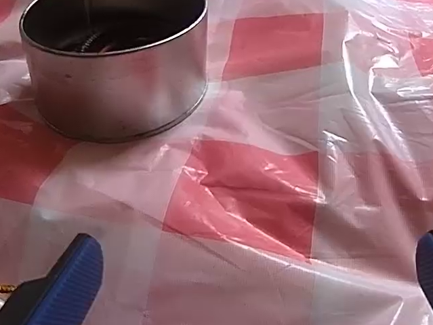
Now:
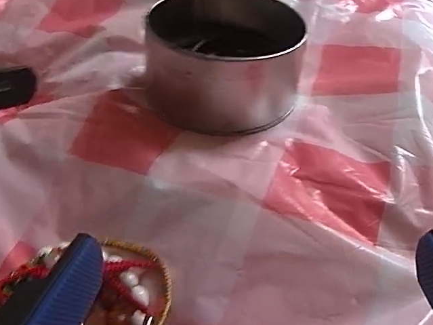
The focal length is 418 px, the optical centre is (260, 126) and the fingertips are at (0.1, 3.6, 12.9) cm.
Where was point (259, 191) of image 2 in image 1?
[159, 209]
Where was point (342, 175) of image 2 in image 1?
[261, 175]
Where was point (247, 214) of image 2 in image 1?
[146, 241]
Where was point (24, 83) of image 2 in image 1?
out of view
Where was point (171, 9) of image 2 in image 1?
[54, 4]
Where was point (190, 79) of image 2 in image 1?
[71, 82]
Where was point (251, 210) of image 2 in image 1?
[149, 235]
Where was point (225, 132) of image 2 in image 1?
[122, 138]
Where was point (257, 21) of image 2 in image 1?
[150, 3]
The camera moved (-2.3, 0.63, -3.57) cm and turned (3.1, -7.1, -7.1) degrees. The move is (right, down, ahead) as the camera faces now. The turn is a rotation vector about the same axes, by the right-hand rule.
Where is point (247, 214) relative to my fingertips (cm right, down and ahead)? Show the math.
Same point in image 1: (146, 241)
Lens distortion: too large to triangulate
Depth ~ 18.2 cm
Right of the camera = (x - centre x) * depth / focal length = (247 - 260) * 18.2 / 418 = -0.6 cm
Down from the camera = (y - centre y) * depth / focal length = (214 - 126) * 18.2 / 418 = 3.8 cm
Offset = (right, down, depth) - fingertips = (-0.6, 3.8, 18.2) - (0.1, 3.6, 12.9) = (-0.7, 0.2, 5.3) cm
Between the fingers? no
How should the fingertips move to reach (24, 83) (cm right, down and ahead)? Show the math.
Same point in image 1: out of view, so can't triangulate
Depth ~ 17.1 cm
Right of the camera ~ -11.0 cm
Down from the camera ~ -2.0 cm
Offset = (right, down, depth) - fingertips = (-11.0, -2.0, 17.1) - (0.1, 3.6, 12.9) = (-11.1, -5.6, 4.2) cm
Between the fingers? no
